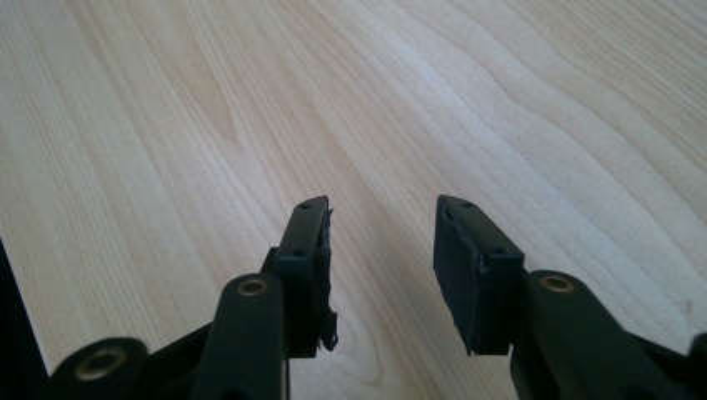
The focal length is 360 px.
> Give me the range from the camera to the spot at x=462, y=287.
~7.8 cm
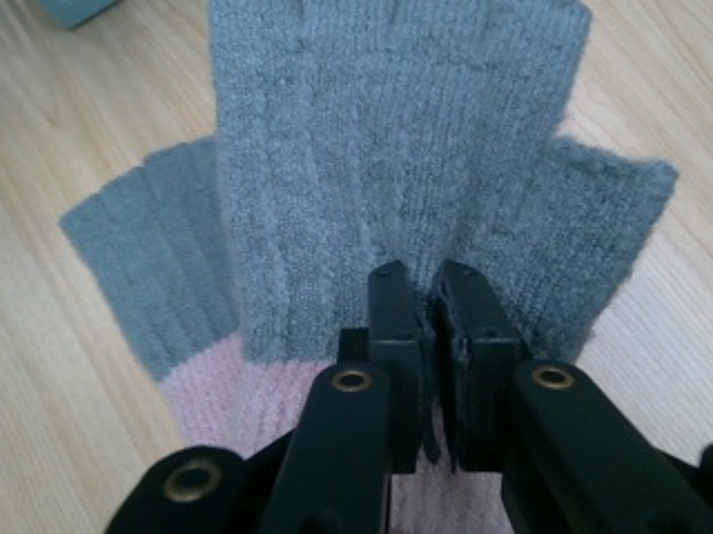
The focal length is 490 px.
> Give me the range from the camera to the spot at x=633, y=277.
~21.5 cm
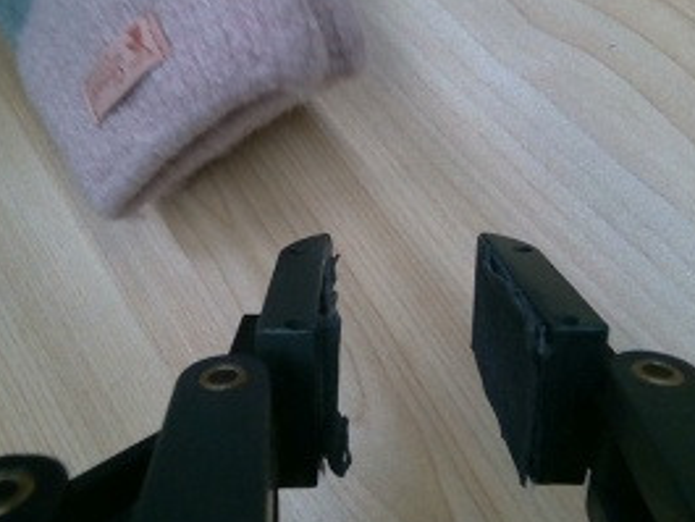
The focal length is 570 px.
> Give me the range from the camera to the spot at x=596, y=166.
~15.5 cm
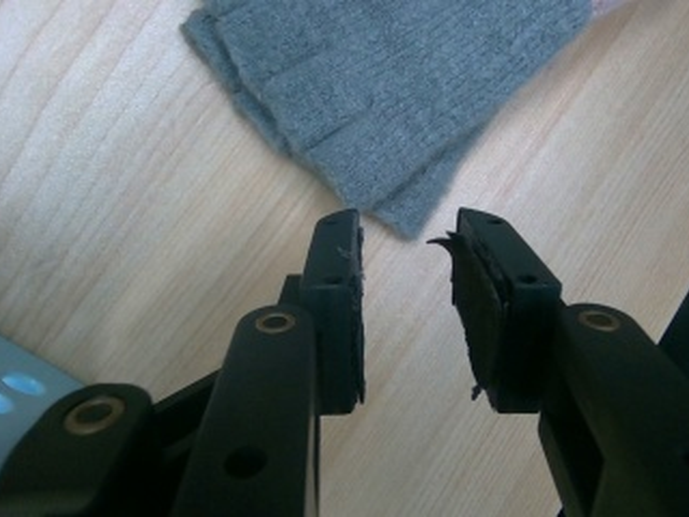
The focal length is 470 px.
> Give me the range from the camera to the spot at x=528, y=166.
~16.3 cm
